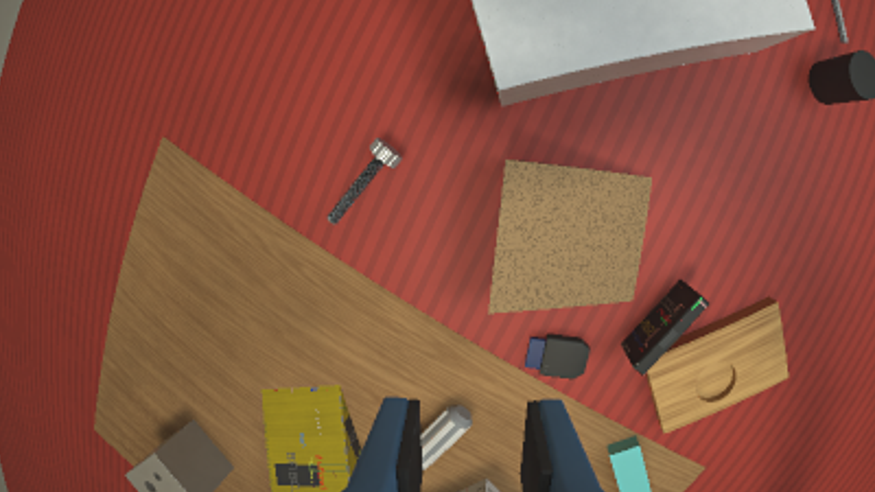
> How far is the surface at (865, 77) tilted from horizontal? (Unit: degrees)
1
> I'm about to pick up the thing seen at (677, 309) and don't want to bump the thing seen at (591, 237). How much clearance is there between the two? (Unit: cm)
1.4
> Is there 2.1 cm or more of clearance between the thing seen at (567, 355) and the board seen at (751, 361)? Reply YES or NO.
YES
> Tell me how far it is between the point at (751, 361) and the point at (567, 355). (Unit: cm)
12.4
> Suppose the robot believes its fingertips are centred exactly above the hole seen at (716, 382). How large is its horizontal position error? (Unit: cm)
16.3
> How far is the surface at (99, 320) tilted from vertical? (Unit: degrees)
90
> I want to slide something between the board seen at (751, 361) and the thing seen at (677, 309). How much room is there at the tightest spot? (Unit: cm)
0.6
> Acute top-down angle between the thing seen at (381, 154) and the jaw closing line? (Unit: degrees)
49
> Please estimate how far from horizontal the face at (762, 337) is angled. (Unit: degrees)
0
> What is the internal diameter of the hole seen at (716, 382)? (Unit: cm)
3.0
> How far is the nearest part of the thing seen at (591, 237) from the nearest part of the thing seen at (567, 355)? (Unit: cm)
2.5
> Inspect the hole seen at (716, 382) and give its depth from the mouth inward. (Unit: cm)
0.6
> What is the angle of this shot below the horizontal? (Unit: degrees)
76
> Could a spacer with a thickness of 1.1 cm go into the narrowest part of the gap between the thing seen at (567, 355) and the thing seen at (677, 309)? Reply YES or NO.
YES
